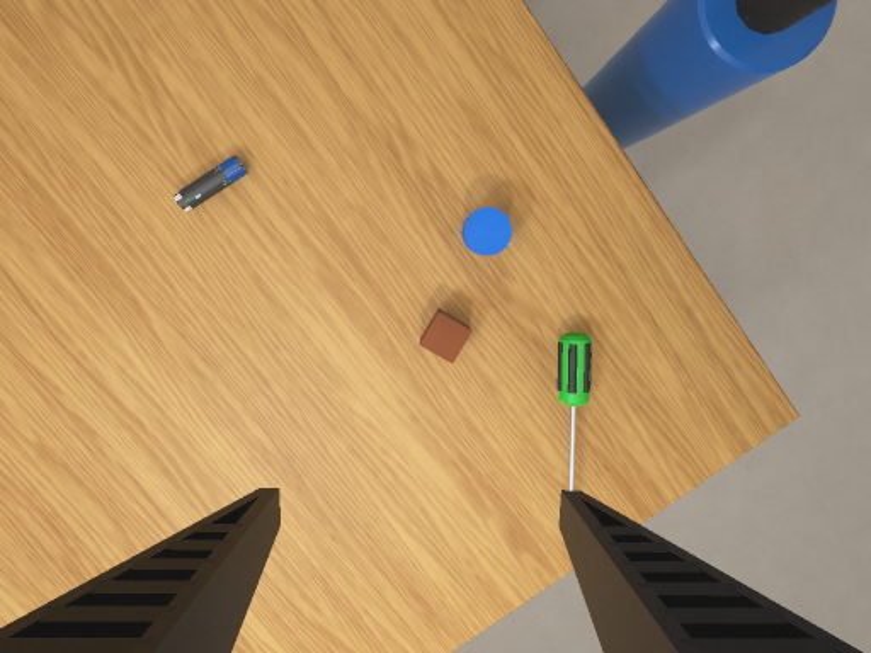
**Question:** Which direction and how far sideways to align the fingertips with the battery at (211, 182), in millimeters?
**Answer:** left 140 millimeters

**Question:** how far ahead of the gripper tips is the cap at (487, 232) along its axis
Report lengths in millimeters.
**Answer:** about 242 millimeters

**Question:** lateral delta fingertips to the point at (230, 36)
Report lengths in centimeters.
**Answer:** left 13 centimeters

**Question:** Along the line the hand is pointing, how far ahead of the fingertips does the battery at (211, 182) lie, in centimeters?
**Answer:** about 26 centimeters

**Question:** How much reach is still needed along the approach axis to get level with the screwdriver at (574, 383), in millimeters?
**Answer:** about 243 millimeters

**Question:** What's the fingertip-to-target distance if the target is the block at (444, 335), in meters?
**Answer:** about 0.24 meters

